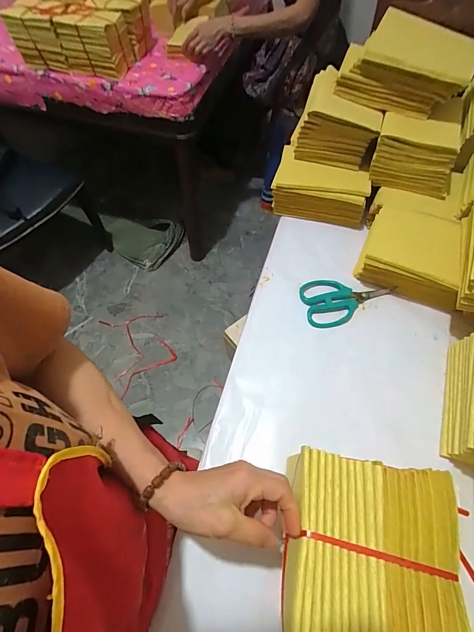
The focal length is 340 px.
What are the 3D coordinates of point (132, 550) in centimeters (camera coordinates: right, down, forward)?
(-8.4, 18.7, 27.0)

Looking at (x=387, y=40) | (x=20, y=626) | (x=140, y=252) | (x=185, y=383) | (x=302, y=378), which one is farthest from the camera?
(x=140, y=252)

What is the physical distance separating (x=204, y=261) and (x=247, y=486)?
1.53m

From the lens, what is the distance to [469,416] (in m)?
0.40

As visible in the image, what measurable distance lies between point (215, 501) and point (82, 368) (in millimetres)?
174

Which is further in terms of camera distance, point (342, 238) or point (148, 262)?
point (148, 262)

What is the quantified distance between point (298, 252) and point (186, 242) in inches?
51.74

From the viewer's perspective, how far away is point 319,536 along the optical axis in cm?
28.5

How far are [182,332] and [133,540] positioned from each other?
4.183 ft

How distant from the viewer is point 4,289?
246 mm

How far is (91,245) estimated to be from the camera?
1.94 metres

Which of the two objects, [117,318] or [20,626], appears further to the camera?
[117,318]

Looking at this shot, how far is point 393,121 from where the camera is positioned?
1.910ft

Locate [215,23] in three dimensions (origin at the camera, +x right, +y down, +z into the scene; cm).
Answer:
(-6.7, -90.6, 105.1)

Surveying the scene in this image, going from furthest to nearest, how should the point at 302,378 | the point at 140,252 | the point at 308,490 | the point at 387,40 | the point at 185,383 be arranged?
the point at 140,252
the point at 185,383
the point at 387,40
the point at 302,378
the point at 308,490

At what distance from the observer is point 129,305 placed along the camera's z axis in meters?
1.63

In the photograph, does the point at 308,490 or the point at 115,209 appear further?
the point at 115,209

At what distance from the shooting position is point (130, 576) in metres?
0.26

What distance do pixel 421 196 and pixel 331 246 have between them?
6.69 inches

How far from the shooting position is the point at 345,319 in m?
0.53

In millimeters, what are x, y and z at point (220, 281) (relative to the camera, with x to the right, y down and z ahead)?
(-82, -177, 1721)

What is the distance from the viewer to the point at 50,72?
3.645 ft

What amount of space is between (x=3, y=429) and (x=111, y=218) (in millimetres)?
1879
